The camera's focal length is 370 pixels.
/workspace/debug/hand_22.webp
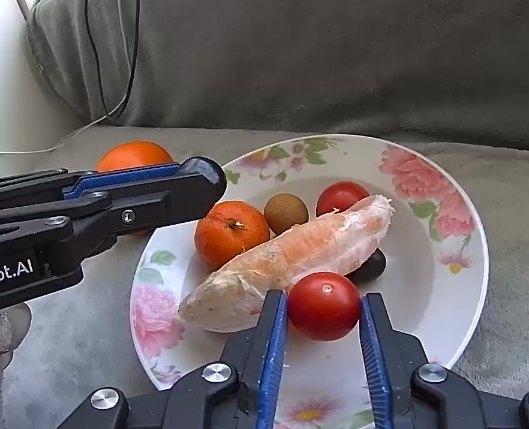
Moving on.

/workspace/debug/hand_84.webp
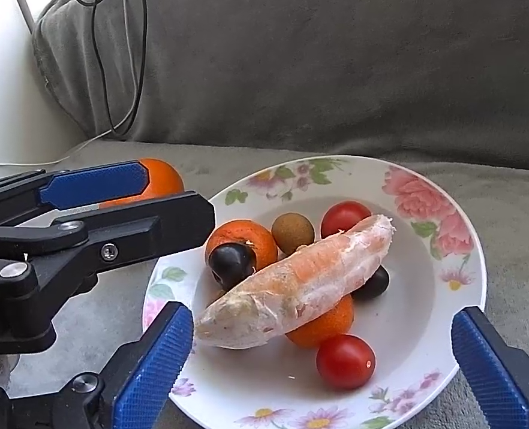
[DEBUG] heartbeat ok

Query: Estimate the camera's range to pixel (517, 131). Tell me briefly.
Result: About 0.213 metres from the camera.
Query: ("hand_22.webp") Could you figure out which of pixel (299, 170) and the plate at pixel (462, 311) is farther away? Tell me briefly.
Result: Pixel (299, 170), I'd say.
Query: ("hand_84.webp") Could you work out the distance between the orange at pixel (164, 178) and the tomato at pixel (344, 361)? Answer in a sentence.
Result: The distance is about 0.180 metres.
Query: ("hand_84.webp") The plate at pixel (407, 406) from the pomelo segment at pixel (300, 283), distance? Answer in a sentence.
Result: They're about 0.064 metres apart.
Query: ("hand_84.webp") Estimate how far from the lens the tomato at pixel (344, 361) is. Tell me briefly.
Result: Approximately 0.143 metres.
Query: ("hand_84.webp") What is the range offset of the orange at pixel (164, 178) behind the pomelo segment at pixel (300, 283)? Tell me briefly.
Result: 0.121 metres.
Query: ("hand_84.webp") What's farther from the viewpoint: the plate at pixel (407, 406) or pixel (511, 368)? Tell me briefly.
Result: Looks like the plate at pixel (407, 406).
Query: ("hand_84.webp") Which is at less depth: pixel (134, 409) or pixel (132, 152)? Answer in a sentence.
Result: Pixel (134, 409) is the nearer one.
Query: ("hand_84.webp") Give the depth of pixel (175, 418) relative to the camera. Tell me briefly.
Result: 0.170 metres from the camera.
